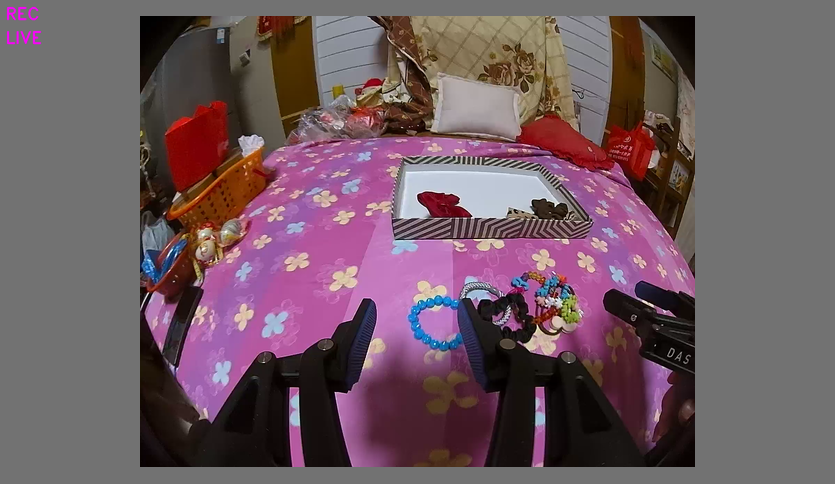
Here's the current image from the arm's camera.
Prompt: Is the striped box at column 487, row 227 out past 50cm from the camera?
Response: no

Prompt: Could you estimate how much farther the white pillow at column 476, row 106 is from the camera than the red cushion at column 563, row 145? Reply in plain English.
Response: Just about 18.9cm.

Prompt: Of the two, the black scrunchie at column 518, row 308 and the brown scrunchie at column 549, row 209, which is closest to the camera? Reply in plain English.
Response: That's the black scrunchie.

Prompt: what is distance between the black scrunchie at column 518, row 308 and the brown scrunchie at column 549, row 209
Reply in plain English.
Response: Roughly 19.5cm in a straight line.

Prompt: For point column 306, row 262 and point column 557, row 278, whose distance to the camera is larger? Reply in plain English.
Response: Probably point column 306, row 262.

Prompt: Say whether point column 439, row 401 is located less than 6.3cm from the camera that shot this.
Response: no

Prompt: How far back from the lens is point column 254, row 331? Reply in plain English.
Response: Depth: 19.1cm.

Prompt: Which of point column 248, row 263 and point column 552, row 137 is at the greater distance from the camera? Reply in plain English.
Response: It's point column 552, row 137.

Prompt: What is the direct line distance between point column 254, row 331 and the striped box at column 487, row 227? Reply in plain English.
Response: 33.5cm

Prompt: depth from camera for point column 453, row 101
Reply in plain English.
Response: 79.6cm.

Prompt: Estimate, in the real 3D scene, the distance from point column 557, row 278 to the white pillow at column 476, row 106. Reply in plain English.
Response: approx 88.1cm

